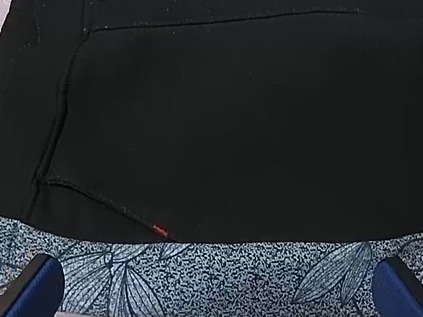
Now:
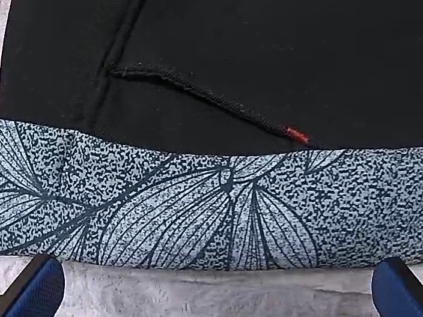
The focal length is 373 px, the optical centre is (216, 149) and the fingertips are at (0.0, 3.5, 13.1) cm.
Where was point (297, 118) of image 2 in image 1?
[164, 217]
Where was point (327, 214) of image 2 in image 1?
[171, 288]
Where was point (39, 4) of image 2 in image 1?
out of view
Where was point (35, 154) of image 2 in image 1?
out of view
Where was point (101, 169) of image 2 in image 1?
[33, 248]
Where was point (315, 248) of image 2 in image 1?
[162, 310]
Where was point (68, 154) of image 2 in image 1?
[13, 236]
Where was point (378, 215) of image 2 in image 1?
[208, 292]
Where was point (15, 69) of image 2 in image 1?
out of view
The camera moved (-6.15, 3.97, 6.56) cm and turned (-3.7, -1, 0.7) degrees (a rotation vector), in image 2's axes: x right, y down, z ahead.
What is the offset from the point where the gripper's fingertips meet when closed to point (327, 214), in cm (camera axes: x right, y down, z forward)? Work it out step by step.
In image 1: (171, 288)
Lens distortion: small
With the camera's turn undone = (171, 288) rotated by (3.7, 1, -0.7) degrees = (180, 261)
Parallax in x = 180 - 327 = -147 px
Pixels from centre = 180 - 216 = -36 px
Depth = (focal length * move right - pixels from centre * move ahead) / parallax = (373 * (-6.15) - (-36) * 6.56) / (-147) = (-2293.95 - (-236.16)) / (-147) = -2057.79 / (-147) = 14.0 cm
Right of the camera ~ 4.3 cm
Down from the camera ~ 2.5 cm
From the fingertips = (right, down, depth) - fingertips = (4.3, 2.5, 14.0) - (0.0, 3.5, 13.1) = (4.3, -1.0, 0.9) cm
Is that point where the fingertips would close? maybe
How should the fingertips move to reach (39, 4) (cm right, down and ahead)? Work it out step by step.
In image 1: out of view, so can't triangulate
Depth by eye ~ 16.0 cm
Right of the camera ~ -8.8 cm
Down from the camera ~ -7.2 cm
From the fingertips = (right, down, depth) - fingertips = (-8.8, -7.2, 16.0) - (0.0, 3.5, 13.1) = (-8.8, -10.7, 2.9) cm
Is that point where the fingertips would close? no
